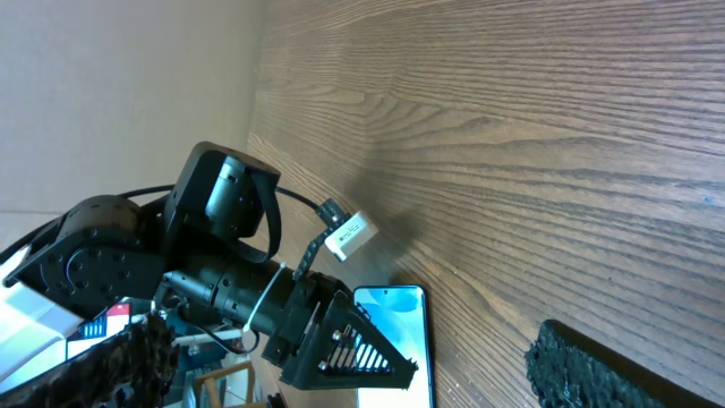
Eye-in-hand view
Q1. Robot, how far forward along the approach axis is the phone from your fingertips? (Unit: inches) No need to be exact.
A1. Roughly 7 inches.

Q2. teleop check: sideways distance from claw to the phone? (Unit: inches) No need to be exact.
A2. Right by 1 inch.

